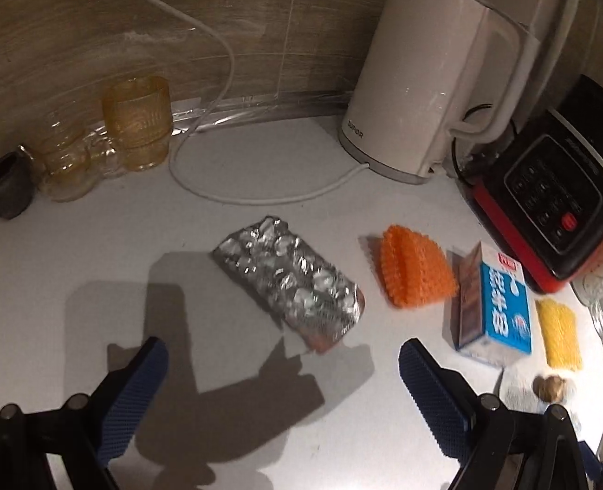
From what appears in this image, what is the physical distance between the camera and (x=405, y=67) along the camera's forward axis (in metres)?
0.25

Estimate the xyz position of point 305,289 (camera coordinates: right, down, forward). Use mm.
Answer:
(3, 34, 218)

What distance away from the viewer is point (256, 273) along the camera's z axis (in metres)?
0.21

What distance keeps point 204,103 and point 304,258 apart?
248 mm

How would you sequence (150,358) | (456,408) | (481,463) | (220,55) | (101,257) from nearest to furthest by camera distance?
(481,463) → (456,408) → (150,358) → (101,257) → (220,55)

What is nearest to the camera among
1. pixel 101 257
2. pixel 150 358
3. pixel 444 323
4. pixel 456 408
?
pixel 456 408

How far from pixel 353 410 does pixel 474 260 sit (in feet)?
0.59

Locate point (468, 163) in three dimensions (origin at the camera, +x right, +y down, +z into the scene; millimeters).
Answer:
(253, -127, 369)

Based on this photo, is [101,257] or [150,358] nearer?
[150,358]

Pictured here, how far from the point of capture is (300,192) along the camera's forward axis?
28.9cm

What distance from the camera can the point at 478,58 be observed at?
20.4cm

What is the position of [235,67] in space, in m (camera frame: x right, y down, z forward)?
(-0.078, -0.224, 0.301)

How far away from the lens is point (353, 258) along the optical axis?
0.25 meters

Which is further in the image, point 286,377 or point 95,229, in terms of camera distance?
point 95,229

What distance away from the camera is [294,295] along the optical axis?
0.697ft

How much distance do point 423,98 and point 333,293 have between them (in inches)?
8.95

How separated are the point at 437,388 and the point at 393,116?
292 mm

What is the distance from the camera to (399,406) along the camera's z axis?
173mm

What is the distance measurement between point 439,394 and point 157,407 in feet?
0.53

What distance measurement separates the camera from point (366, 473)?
0.457 feet

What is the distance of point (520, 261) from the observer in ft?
0.99

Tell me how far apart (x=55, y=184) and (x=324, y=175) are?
297mm

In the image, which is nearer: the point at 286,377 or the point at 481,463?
the point at 481,463
